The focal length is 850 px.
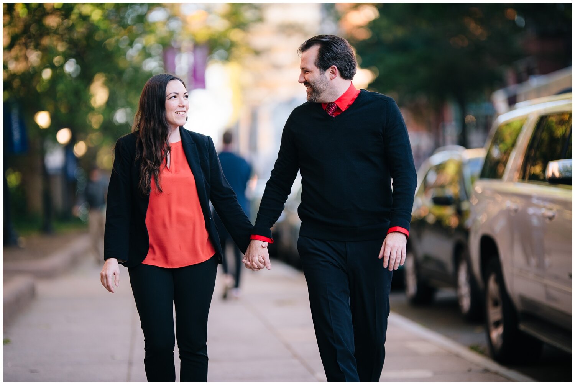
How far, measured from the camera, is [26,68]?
1540cm

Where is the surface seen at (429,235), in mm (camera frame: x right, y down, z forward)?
(1666, 502, 9922)

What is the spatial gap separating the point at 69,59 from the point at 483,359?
1138 centimetres

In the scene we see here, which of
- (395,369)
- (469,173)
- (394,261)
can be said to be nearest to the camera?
(394,261)

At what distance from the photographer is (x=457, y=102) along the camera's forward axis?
1035 inches

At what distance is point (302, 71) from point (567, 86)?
9.52m

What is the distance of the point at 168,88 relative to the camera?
14.1ft

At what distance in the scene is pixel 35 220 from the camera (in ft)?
93.9

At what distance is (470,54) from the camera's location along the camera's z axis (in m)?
23.8

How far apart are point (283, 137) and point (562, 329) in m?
2.43

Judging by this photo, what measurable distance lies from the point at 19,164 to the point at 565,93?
2538 cm

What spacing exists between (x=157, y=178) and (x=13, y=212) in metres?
26.1

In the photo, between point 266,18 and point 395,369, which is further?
point 266,18

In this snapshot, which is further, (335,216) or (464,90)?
(464,90)

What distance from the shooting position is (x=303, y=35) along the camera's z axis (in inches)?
1966

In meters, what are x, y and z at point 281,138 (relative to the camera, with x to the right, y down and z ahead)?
(-0.03, -0.28, 4.47)

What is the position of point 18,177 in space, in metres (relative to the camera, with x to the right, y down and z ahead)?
(-9.82, -0.53, 30.98)

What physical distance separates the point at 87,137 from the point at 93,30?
1342 cm

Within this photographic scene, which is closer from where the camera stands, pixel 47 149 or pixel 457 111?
pixel 47 149

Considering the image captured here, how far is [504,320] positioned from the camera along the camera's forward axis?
6.51 meters

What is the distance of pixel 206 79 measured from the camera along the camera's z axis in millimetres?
25391

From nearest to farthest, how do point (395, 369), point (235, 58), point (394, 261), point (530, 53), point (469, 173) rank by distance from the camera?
point (394, 261) → point (395, 369) → point (469, 173) → point (530, 53) → point (235, 58)

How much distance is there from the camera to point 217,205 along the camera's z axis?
4.46 meters
